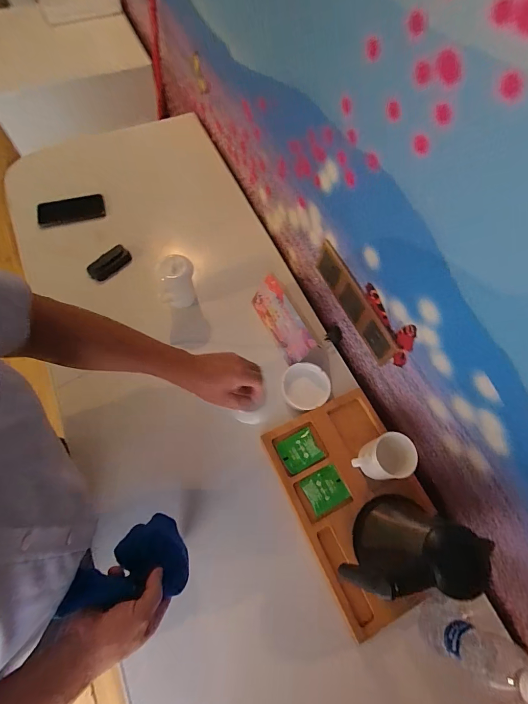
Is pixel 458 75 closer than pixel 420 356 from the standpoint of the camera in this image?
Yes

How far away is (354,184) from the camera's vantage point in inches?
20.78

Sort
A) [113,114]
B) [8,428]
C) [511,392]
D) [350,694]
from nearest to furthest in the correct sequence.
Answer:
[8,428] → [511,392] → [350,694] → [113,114]

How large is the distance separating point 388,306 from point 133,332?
0.41 metres

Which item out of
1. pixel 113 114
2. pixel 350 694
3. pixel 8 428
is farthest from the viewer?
pixel 113 114

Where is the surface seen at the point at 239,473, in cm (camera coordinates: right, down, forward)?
(-4.7, 23.7, 65.8)

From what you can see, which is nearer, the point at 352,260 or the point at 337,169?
the point at 337,169

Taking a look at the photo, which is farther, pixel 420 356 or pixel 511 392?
pixel 420 356

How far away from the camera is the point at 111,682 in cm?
101.8

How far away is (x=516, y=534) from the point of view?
0.49m

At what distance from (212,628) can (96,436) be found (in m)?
0.39

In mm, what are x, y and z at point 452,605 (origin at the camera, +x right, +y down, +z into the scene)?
(317, 427, 569)

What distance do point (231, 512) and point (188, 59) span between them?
4.424 feet

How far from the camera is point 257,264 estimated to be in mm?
917

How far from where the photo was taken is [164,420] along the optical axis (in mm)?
696

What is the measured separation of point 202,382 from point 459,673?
60.3 cm

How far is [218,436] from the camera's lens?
69.0cm

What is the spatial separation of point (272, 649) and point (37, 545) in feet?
1.39

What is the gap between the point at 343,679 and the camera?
1.789 ft

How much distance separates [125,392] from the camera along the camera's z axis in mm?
697

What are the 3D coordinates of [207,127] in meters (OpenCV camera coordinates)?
(-0.178, -0.701, 1.059)

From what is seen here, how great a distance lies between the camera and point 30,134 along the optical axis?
156.0cm

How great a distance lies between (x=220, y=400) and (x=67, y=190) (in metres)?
0.84
